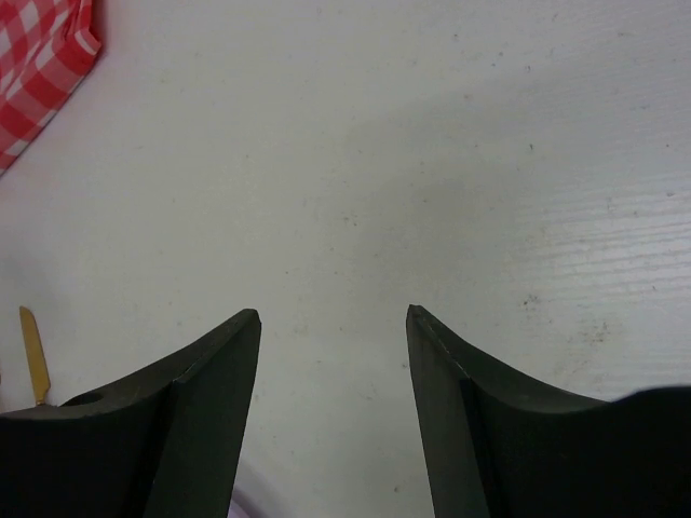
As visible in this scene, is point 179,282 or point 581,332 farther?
point 179,282

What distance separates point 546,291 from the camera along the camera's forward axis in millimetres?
197

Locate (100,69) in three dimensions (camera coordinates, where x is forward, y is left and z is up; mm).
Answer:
(448, 262, 205)

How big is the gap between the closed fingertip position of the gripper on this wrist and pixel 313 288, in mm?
112

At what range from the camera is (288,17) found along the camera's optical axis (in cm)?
31.0

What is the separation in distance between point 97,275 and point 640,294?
0.40m

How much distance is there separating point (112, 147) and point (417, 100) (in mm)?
312

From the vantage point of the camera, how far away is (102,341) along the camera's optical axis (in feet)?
1.19

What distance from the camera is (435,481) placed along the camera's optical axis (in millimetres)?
106

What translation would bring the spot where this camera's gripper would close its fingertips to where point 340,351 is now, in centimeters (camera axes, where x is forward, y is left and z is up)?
(9.6, -0.1, -3.2)

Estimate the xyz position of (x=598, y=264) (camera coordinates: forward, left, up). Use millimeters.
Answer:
(189, -112, -1)

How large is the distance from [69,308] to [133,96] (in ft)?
0.69

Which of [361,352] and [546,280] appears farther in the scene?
[361,352]

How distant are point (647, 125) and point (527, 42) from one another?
0.07 m

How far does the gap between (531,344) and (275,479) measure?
16.8 centimetres

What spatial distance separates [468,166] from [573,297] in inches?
3.28

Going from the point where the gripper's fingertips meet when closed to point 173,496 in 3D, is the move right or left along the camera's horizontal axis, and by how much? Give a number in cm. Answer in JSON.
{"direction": "left", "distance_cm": 2.6}

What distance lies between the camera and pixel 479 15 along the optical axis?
235 mm

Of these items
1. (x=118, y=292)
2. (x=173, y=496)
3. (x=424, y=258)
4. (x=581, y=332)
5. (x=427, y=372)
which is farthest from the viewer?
(x=118, y=292)

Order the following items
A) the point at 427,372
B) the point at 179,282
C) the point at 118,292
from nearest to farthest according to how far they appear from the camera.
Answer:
1. the point at 427,372
2. the point at 179,282
3. the point at 118,292

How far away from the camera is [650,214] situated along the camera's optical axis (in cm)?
18.3

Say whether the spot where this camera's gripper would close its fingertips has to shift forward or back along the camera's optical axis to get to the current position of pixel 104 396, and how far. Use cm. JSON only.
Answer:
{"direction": "back", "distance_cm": 7.4}

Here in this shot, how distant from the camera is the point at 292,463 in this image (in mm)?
250

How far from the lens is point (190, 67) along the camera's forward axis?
36.1 centimetres

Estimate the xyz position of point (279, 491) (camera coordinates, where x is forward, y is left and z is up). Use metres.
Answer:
(0.251, 0.041, -0.136)

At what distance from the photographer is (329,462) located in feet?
0.78

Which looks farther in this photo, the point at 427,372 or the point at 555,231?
the point at 555,231
